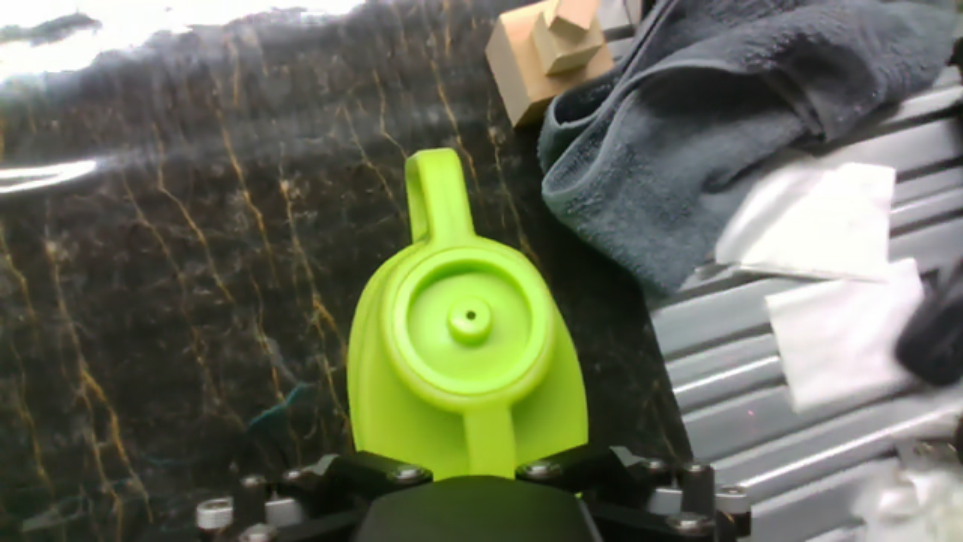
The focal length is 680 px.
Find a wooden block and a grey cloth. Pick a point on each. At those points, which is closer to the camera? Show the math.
Wooden block: pixel (566, 53), depth ≈ 39.8 cm
Grey cloth: pixel (750, 76), depth ≈ 44.6 cm
Comparison: 39.8 < 44.6
Closer: wooden block
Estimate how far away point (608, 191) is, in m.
0.42
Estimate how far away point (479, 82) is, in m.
0.48
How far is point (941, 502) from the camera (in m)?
0.50
